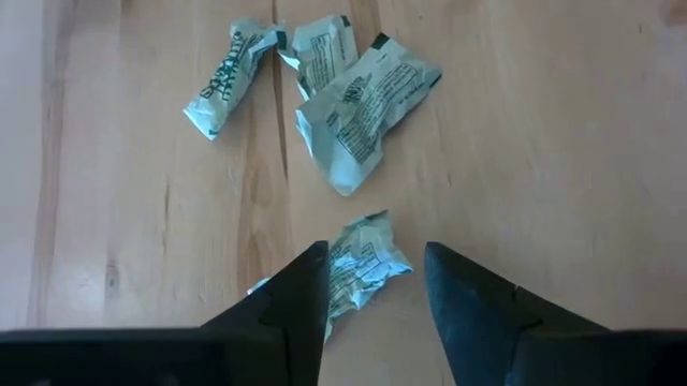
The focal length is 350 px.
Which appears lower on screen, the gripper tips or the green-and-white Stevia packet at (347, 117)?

In the frame, the gripper tips appear lower than the green-and-white Stevia packet at (347, 117).

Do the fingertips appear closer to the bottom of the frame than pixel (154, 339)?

No.

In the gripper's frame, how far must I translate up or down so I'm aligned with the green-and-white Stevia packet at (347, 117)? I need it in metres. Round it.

It's 0.04 metres up in the gripper's frame.

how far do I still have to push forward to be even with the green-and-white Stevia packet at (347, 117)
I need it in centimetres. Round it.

Something like 3 centimetres.

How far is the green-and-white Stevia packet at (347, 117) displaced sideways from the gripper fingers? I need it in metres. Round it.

It's 0.01 metres left.

